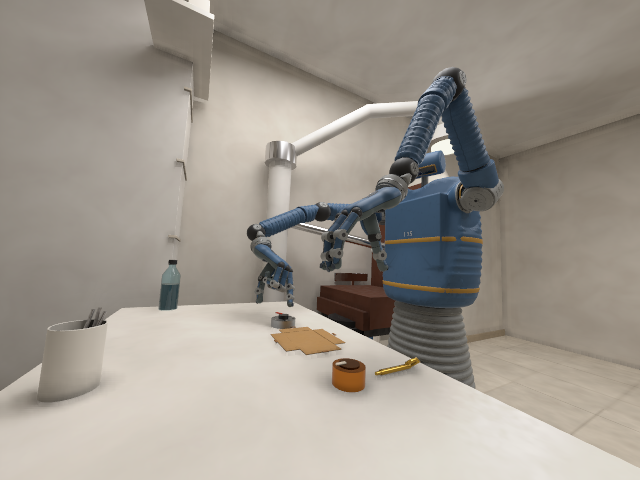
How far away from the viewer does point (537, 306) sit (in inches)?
129.97

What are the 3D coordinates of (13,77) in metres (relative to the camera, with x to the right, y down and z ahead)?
(-1.432, -0.759, 1.087)

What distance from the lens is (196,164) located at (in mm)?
1782

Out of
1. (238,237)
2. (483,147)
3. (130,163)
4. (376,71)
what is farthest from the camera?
(376,71)

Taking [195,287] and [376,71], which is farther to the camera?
[376,71]

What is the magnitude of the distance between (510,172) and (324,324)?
4.380 meters

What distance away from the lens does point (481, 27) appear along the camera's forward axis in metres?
1.789

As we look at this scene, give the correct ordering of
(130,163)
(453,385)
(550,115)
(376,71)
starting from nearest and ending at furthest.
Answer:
(453,385)
(130,163)
(376,71)
(550,115)

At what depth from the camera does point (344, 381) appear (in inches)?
17.43

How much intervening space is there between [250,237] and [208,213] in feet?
3.193

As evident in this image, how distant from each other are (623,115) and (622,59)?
3.810 ft

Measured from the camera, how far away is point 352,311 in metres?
1.649

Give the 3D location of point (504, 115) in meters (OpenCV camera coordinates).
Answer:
(2.217, -1.496, 2.796)

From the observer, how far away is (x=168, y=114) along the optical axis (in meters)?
1.369

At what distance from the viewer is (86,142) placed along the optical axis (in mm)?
1193

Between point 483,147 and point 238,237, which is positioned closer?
point 483,147

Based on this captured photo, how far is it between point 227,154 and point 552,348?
4.538 meters

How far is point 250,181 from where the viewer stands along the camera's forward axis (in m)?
1.965

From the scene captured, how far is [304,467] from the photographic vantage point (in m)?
0.275

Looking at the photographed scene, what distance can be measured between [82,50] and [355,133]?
6.853 feet

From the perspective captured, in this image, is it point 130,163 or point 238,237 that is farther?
point 238,237

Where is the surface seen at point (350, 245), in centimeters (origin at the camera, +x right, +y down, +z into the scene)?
(31.5, 5.7, 240.0)

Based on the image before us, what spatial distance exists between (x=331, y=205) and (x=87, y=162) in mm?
1274
